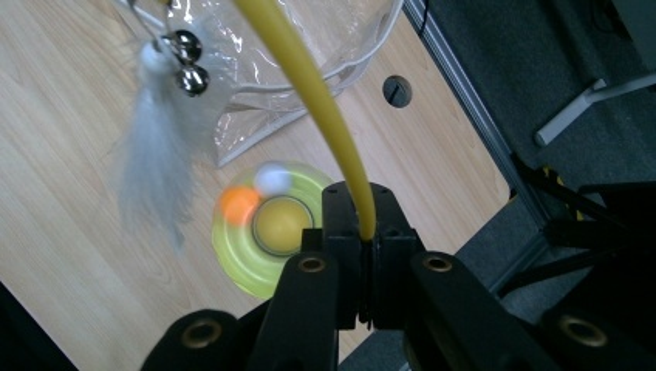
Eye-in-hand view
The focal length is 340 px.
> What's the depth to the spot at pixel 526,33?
1.49 m
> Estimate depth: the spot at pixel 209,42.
0.41 m
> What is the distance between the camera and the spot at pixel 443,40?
1.35 m
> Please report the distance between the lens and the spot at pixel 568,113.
1.49 m
